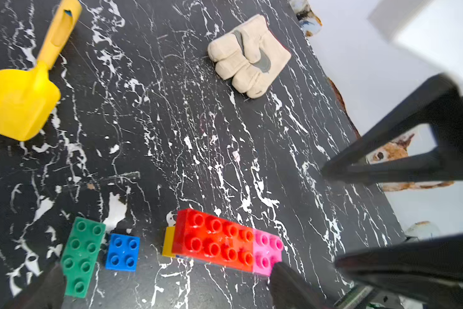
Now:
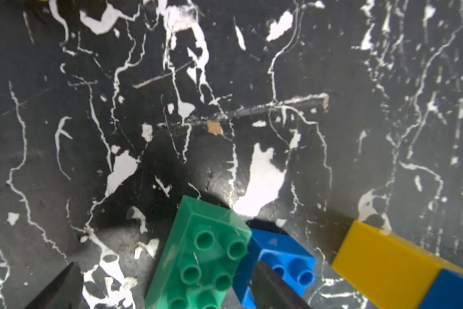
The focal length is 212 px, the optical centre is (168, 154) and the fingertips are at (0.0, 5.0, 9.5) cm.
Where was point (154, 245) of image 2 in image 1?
[59, 248]
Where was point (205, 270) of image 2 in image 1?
[84, 244]
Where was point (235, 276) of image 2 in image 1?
[100, 250]
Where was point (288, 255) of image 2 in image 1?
[126, 236]
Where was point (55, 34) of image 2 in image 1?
[20, 153]
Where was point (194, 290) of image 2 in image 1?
[77, 253]
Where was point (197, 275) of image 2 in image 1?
[79, 244]
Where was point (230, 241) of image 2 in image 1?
[94, 226]
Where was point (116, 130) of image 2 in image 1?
[43, 189]
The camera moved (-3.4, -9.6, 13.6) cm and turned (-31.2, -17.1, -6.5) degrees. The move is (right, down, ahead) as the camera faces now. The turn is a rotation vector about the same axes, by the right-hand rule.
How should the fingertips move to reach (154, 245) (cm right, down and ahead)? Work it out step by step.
Same point in image 1: (59, 248)
Lens distortion: small
Without the rotation = (59, 248) rotated by (31.2, 17.1, 6.5) degrees = (133, 116)
Shift in y = 116 - 245 = -129 px
Pixels from centre = 116 - 154 = -38 px
Depth = (focal length * move down - pixels from centre * move ahead) / shift = (212 * (-9.6) - (-38) * 13.6) / (-129) = (-2035.2 - (-516.8)) / (-129) = -1518.4 / (-129) = 11.8 cm
Right of the camera: about -0.8 cm
Down from the camera: about 4.7 cm
From the fingertips = (right, down, depth) - fingertips = (-0.8, 4.7, 11.8) - (0.0, 5.0, 9.5) = (-0.8, -0.3, 2.3) cm
Would closing now pinch that exact spot? no
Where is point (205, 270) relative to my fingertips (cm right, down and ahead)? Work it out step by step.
Same point in image 1: (84, 244)
Lens distortion: small
Without the rotation = (84, 244) rotated by (31.2, 17.1, 6.5) degrees = (153, 116)
Shift in y = 116 - 270 = -154 px
Pixels from centre = 116 - 154 = -38 px
Depth = (focal length * move down - pixels from centre * move ahead) / shift = (212 * (-9.6) - (-38) * 13.6) / (-154) = (-2035.2 - (-516.8)) / (-154) = -1518.4 / (-154) = 9.9 cm
Right of the camera: about 1.7 cm
Down from the camera: about 5.1 cm
From the fingertips = (right, down, depth) - fingertips = (1.7, 5.1, 9.9) - (0.0, 5.0, 9.5) = (1.7, 0.1, 0.4) cm
Would closing now pinch that exact spot? yes
